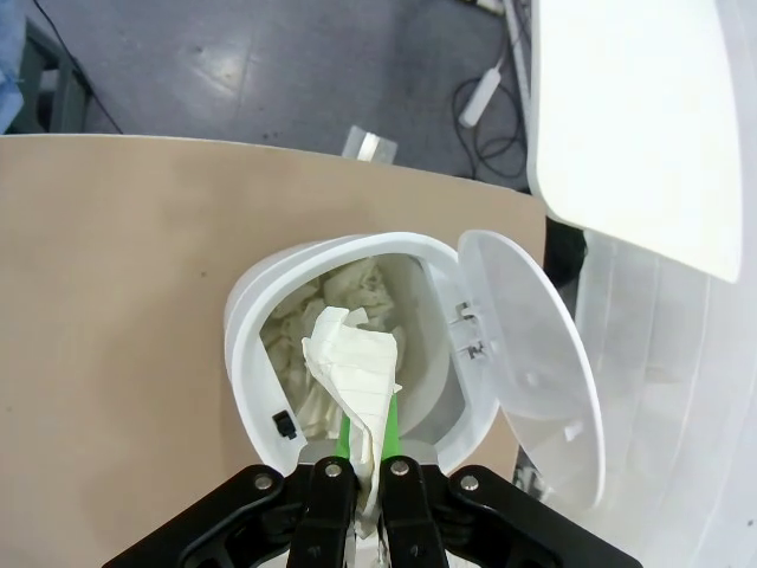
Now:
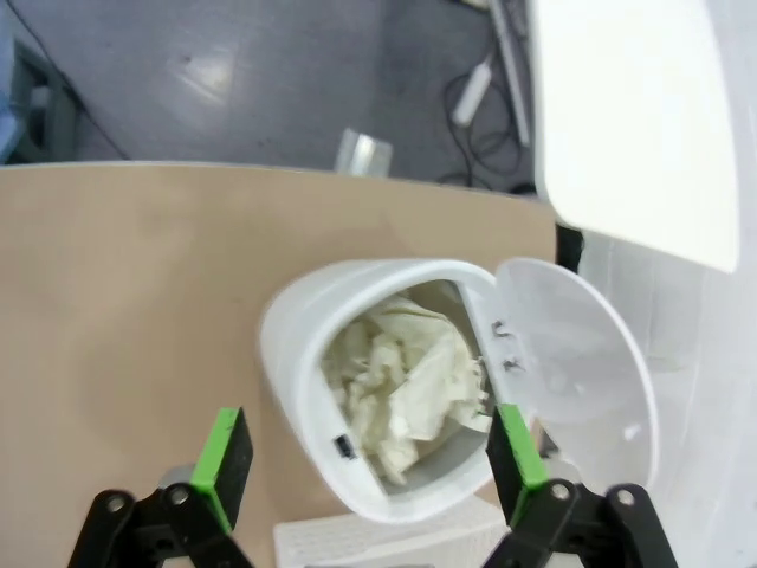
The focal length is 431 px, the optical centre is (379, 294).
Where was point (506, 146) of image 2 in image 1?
[513, 150]
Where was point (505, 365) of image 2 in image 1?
[470, 350]
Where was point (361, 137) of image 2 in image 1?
[367, 135]
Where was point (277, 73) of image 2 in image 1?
[286, 68]
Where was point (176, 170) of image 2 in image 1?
[159, 145]
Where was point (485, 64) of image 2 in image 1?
[496, 69]
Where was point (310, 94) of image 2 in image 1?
[318, 90]
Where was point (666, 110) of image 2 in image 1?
[670, 114]
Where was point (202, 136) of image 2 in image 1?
[209, 127]
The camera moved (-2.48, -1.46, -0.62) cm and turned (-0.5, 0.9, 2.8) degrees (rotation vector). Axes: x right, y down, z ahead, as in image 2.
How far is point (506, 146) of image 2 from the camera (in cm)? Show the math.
Match in image 1: (513, 150)
Lens distortion: too large to triangulate
Depth ≈ 143.2 cm
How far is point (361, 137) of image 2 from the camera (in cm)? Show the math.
Match in image 1: (367, 135)
Lens distortion: small
With the camera's turn undone = (367, 135) rotated by (0.5, -0.9, -2.8) degrees = (352, 132)
Disparity in x = 352 - 361 = -9 px, too small to triangulate
Depth ≈ 121.0 cm
